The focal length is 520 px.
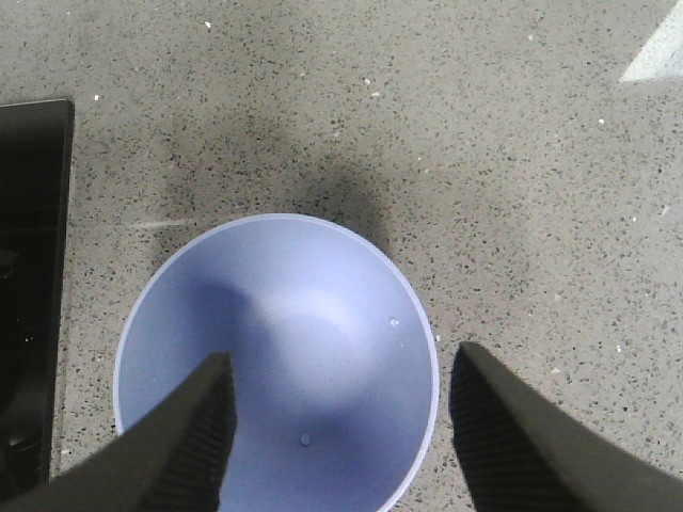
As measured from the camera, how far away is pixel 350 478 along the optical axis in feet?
0.792

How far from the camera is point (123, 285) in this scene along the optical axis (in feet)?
1.082

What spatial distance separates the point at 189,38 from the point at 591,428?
348 mm

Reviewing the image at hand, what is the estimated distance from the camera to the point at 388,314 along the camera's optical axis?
25.7cm

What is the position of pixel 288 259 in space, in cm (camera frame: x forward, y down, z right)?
(28.7, 0.8, -3.1)

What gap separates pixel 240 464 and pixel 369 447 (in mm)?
65

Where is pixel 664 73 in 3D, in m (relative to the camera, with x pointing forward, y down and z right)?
(0.317, -0.104, 0.192)

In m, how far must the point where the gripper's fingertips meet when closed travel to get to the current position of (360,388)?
0.166

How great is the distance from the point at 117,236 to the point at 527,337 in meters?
0.258

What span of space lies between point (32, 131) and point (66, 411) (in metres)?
0.185

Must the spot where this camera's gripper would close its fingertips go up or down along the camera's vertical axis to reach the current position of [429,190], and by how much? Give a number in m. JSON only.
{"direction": "up", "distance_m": 0.065}

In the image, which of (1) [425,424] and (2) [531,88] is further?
(2) [531,88]

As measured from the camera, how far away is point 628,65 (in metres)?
0.321

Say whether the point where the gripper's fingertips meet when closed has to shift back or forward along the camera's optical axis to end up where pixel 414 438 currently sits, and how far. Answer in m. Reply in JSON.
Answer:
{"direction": "forward", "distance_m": 0.105}

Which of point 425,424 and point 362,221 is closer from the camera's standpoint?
point 425,424

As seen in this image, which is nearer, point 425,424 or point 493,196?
point 425,424

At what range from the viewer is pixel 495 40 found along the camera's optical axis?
335 millimetres

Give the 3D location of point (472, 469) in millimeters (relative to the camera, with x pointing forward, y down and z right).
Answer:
(104, 45, 25)

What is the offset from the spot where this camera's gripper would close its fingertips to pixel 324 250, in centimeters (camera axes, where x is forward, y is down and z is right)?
(14.4, -2.9, -1.1)

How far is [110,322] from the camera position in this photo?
1.068 ft

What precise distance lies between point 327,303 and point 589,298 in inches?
5.79

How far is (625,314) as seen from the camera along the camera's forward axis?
0.290 meters

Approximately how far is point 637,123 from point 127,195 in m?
0.319

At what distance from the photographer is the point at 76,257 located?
33.8cm

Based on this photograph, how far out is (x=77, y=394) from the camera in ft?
1.044

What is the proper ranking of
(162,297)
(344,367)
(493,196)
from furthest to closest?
(493,196)
(344,367)
(162,297)

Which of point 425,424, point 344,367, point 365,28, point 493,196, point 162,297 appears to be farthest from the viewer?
point 365,28
